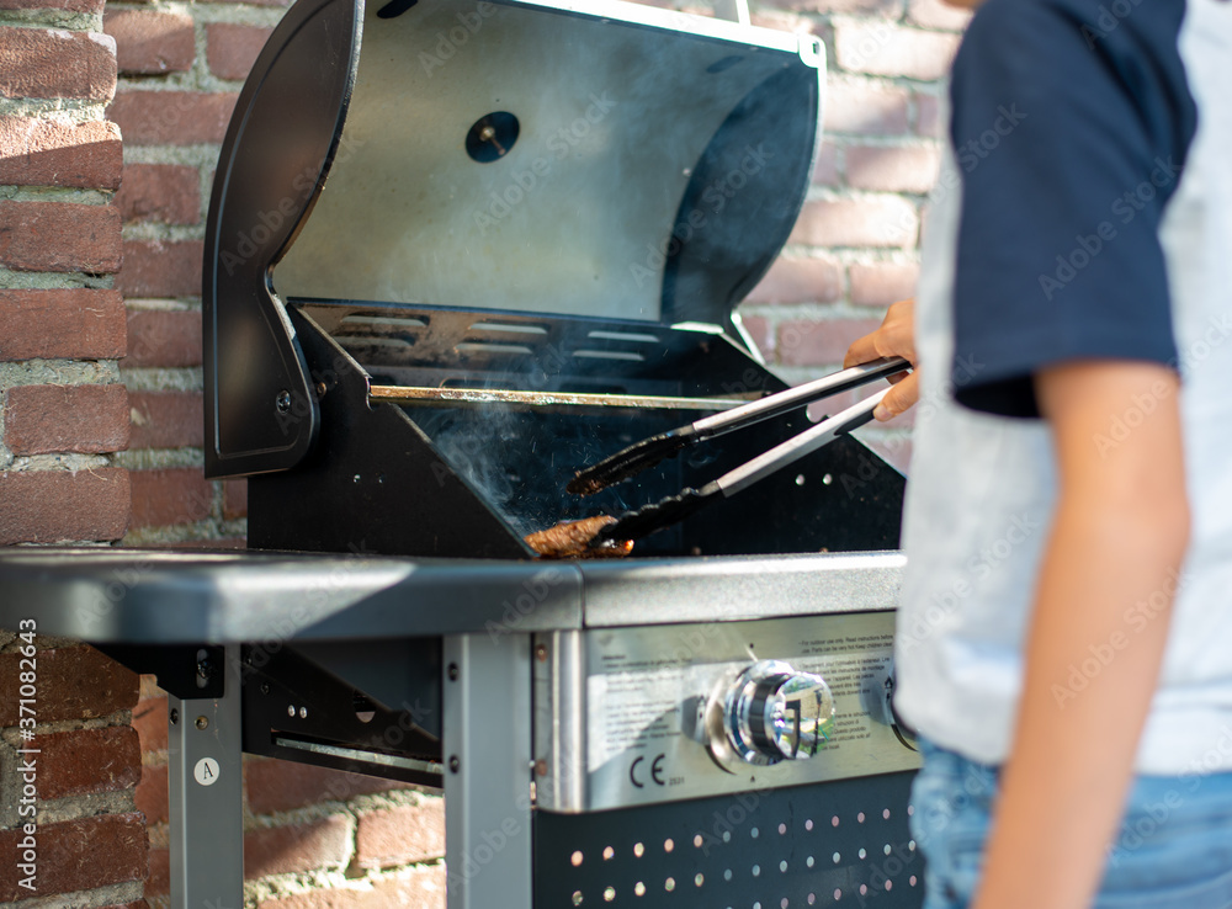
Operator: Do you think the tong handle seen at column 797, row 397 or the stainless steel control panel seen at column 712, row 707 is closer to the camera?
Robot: Of the stainless steel control panel seen at column 712, row 707 and the tong handle seen at column 797, row 397, the one nearer the lens is the stainless steel control panel.
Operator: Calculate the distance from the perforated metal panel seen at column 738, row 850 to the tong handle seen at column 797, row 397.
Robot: The vector from the perforated metal panel seen at column 738, row 850 to the tong handle seen at column 797, row 397 has a length of 0.34 m.
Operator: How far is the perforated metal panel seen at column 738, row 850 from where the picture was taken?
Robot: The perforated metal panel seen at column 738, row 850 is at a depth of 1.22 m.
